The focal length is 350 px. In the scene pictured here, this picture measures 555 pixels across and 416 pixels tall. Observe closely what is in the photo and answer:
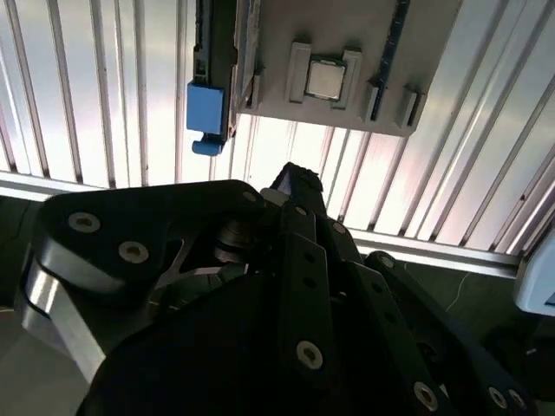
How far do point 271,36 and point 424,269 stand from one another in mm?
1450

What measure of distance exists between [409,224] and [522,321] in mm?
1644

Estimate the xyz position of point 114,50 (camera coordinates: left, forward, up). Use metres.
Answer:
(0.159, 0.334, 0.153)

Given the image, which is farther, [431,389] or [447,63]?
[447,63]

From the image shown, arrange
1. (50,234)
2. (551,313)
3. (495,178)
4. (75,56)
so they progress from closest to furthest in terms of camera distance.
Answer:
(50,234) < (75,56) < (495,178) < (551,313)

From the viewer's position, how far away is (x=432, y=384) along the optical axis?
70 mm

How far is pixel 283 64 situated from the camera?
1.063ft

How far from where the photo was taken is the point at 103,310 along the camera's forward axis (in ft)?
0.226

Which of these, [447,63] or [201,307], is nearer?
[201,307]

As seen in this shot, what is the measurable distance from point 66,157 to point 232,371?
1.379ft

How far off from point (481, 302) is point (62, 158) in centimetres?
177.4

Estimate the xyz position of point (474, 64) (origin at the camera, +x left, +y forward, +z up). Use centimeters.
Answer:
(-18.9, 32.4, 13.5)

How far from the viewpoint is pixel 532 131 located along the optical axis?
35.4 centimetres

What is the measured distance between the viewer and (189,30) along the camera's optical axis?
32.2 centimetres

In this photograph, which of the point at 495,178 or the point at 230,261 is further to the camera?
the point at 495,178

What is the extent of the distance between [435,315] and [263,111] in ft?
0.944

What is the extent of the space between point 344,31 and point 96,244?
0.306 metres

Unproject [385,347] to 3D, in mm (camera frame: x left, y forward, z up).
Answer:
(-24, 73, -30)

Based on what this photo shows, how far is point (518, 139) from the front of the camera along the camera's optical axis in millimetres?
360

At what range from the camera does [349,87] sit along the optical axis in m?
0.324

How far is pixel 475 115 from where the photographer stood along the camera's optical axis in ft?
1.146

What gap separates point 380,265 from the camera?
0.385 ft

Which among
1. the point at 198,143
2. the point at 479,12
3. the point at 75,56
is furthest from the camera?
the point at 75,56
